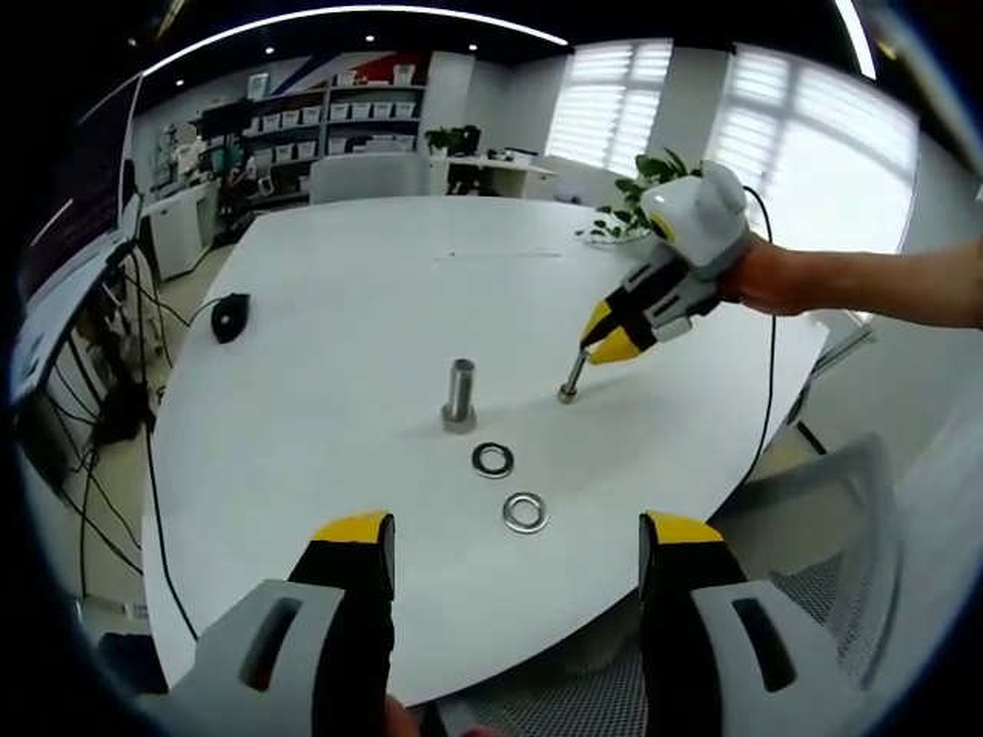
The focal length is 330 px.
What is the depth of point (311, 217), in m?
0.705
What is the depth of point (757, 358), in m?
0.549
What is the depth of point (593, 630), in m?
0.180
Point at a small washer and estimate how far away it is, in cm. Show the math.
Location: (483, 449)
Edge pixels: (472, 460), (513, 460)
Size in the image = 513 - 472 = 41 px
True size: about 3.6 cm
Distance = focal length * true size / size in the image = 330 * 3.6 / 41 = 29.0 cm
